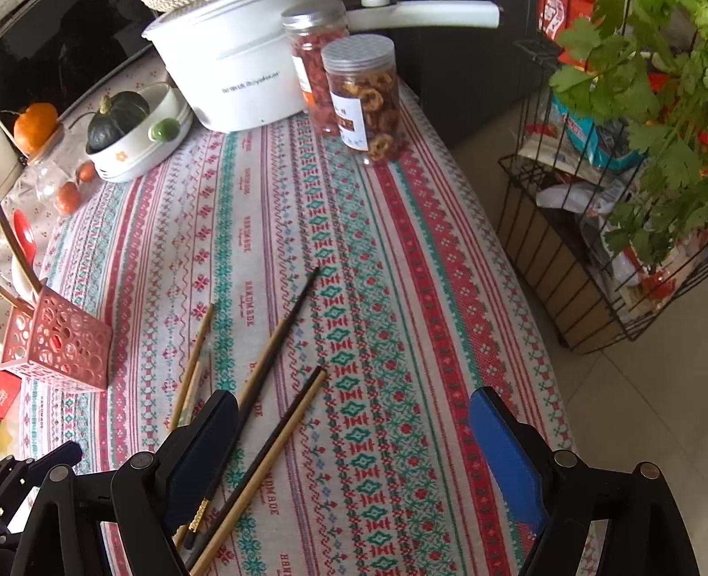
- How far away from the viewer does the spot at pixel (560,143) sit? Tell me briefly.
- It's 28.2 cm away.
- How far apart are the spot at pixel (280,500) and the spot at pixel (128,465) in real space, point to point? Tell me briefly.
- The distance is about 15.7 cm.
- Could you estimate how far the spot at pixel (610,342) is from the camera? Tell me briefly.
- That's 34.5 cm.
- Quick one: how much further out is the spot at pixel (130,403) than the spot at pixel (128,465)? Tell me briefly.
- Approximately 17.0 cm.
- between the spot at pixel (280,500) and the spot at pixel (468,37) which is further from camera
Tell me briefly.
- I think the spot at pixel (468,37).
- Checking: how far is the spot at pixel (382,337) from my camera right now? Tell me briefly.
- Maybe 22.7 cm.
